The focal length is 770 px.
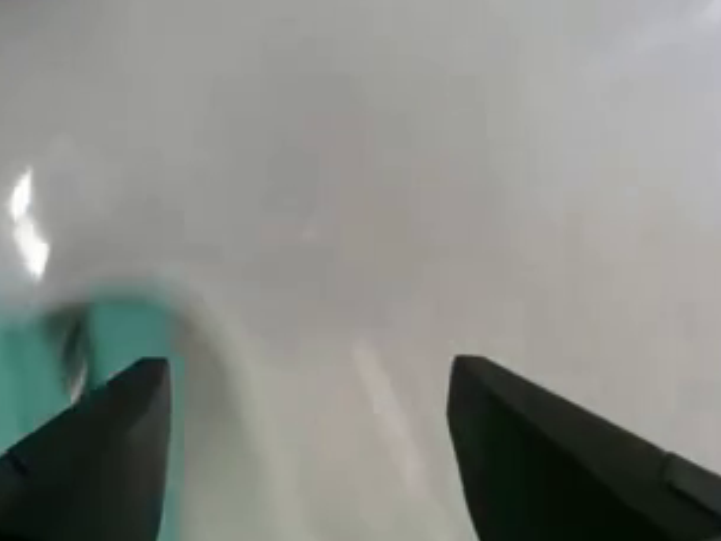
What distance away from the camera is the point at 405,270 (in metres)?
0.255

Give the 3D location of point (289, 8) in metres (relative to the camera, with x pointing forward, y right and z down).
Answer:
(0.242, -0.023, -0.082)

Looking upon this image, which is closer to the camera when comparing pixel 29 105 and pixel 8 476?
pixel 8 476

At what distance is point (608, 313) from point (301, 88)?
126mm

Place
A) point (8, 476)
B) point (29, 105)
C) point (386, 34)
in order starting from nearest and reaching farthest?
point (8, 476)
point (29, 105)
point (386, 34)

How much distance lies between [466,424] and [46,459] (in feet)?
0.185

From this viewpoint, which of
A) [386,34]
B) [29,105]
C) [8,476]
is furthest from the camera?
[386,34]

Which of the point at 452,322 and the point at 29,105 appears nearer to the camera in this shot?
the point at 29,105

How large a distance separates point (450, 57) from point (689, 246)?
10.3 centimetres

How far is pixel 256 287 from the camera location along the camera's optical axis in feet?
0.804

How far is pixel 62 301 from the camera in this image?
0.761 feet

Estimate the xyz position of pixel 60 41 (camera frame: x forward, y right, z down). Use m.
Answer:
(0.227, -0.092, -0.070)

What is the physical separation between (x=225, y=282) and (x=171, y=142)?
0.047 metres

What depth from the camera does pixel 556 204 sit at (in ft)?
0.868

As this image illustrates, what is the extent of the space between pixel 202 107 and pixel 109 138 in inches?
1.19

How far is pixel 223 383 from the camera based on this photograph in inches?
9.63

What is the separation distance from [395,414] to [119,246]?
10.5 cm

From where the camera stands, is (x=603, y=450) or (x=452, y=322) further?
(x=452, y=322)

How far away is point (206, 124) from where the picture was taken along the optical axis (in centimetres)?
23.8

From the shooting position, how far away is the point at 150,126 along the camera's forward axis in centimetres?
23.5

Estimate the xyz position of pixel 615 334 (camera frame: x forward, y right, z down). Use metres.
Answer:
(0.272, 0.084, 0.021)

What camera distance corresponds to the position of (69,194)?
0.756 ft

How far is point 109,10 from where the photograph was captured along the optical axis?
23.0 cm
